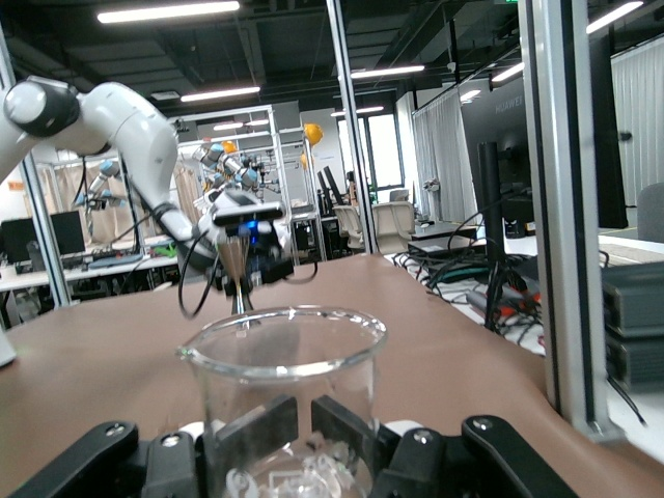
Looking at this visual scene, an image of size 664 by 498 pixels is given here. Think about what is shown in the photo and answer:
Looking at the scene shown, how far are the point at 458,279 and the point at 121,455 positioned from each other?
0.993 meters

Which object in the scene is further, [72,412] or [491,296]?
[491,296]

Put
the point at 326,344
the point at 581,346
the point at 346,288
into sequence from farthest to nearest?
the point at 346,288, the point at 581,346, the point at 326,344

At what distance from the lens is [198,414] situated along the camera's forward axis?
534mm

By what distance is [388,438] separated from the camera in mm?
116

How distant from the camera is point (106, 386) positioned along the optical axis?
67.6 cm

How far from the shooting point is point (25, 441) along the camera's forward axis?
53.5cm

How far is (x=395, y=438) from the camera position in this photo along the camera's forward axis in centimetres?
11.5

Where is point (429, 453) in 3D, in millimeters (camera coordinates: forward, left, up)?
(104, -25, -53)

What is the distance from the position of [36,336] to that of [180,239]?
77.1 centimetres

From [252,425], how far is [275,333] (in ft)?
0.141

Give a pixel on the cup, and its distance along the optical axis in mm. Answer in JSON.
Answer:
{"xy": [285, 400], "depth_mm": 99}

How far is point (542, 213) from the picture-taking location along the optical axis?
1.234ft

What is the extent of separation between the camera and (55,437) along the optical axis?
0.532 meters

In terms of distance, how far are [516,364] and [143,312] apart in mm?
1025

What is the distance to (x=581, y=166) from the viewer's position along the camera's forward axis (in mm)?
346

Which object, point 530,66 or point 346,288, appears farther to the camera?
point 346,288

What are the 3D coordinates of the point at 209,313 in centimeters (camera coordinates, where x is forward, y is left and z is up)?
(104.4, 32.6, -16.5)
